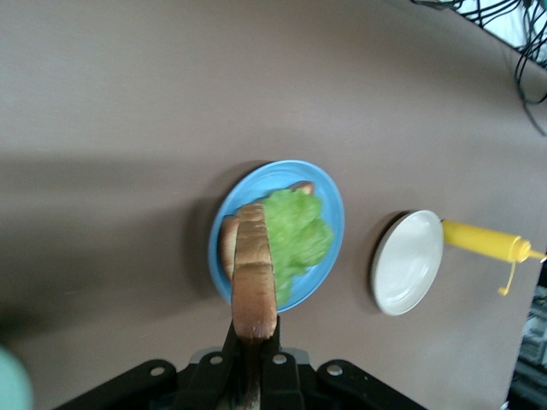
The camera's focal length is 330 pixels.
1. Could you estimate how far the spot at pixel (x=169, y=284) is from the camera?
Approximately 36.6 centimeters.
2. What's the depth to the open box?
No open box in this image.
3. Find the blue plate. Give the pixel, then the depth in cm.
(x=246, y=193), 39.1 centimeters
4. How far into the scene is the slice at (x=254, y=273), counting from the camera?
Approximately 14.7 centimeters.
